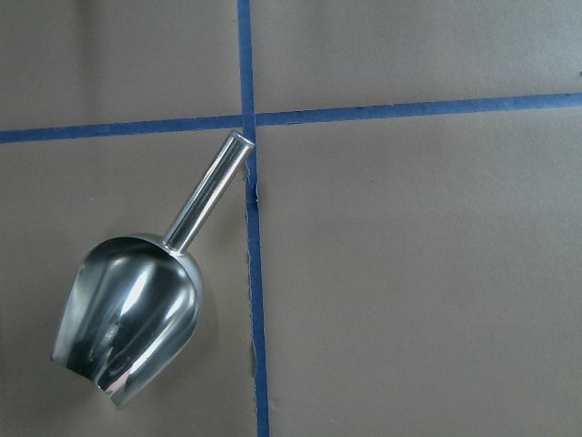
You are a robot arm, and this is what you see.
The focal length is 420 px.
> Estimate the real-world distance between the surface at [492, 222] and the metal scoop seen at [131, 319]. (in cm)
28.6
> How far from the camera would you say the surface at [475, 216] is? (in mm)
329
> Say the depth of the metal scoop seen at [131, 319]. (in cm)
31.3
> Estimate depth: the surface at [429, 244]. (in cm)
33.2
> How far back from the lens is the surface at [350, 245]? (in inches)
13.2
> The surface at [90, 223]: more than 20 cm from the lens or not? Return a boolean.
True
